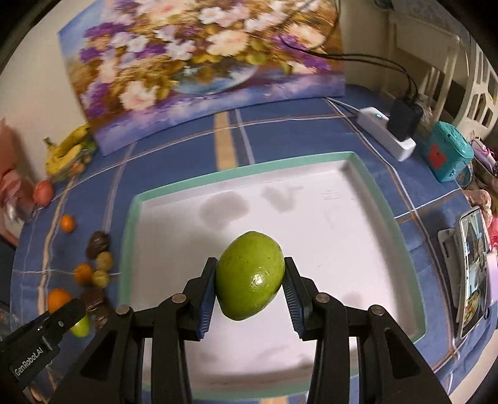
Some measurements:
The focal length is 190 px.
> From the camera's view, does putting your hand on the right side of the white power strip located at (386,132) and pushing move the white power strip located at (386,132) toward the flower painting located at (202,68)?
yes
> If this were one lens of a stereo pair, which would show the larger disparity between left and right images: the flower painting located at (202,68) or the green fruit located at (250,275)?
the green fruit
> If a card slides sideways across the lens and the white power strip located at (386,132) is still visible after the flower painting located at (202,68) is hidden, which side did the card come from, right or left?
left
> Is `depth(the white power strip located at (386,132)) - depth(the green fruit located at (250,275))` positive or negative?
positive
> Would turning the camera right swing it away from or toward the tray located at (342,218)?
toward
